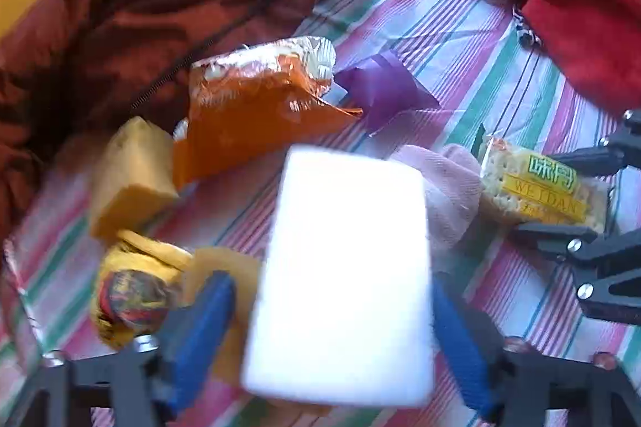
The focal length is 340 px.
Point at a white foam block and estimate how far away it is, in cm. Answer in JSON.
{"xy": [341, 320], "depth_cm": 10.2}
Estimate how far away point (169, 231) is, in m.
0.200
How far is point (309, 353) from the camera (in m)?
0.095
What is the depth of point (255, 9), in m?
0.255
